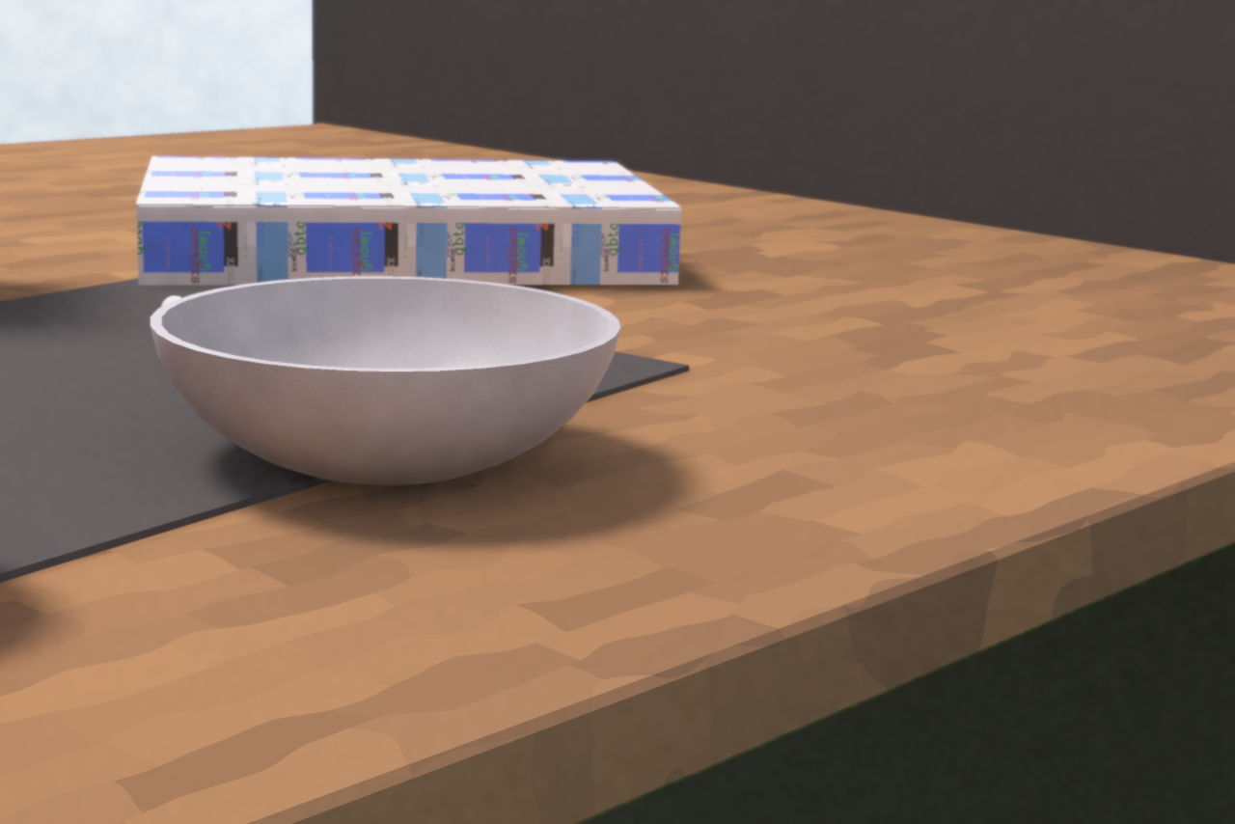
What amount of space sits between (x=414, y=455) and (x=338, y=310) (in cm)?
11.5

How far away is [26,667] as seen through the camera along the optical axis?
0.410 meters

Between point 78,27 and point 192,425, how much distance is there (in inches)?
89.57

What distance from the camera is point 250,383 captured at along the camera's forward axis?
0.503m

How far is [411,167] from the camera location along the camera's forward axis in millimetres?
945

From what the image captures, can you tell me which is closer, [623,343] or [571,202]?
[623,343]

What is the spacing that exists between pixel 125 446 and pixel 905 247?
0.515 m

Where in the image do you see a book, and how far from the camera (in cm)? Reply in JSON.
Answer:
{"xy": [402, 222], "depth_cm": 82.4}

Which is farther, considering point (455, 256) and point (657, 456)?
point (455, 256)

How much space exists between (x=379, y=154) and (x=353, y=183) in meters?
0.410

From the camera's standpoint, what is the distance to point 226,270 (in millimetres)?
815

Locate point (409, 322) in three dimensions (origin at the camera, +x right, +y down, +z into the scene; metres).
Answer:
(-0.066, -0.028, 0.619)

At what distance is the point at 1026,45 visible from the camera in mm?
1034

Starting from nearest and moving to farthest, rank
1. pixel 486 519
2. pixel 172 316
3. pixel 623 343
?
1. pixel 486 519
2. pixel 172 316
3. pixel 623 343

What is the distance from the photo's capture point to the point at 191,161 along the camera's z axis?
3.076ft

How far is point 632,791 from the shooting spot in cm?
41.7

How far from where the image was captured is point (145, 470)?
0.547 metres

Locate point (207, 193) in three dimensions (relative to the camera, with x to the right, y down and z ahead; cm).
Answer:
(-17.5, -9.4, 83.7)
